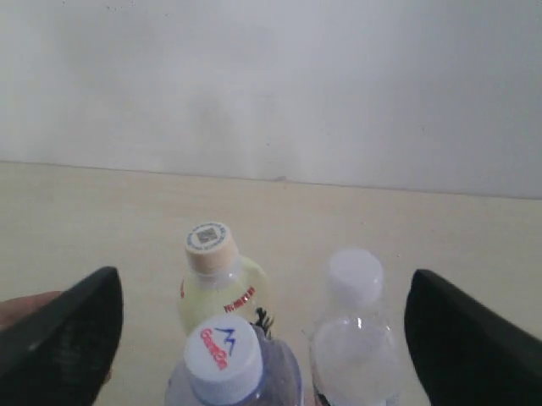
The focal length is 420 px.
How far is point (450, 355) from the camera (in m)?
0.088
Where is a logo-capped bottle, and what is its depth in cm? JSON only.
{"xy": [221, 354], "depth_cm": 17.3}
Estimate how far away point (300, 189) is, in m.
0.680
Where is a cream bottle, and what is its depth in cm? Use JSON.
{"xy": [224, 297], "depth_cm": 26.0}
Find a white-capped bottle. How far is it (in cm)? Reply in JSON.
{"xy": [354, 279], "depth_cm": 23.1}
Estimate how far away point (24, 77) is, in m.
0.742
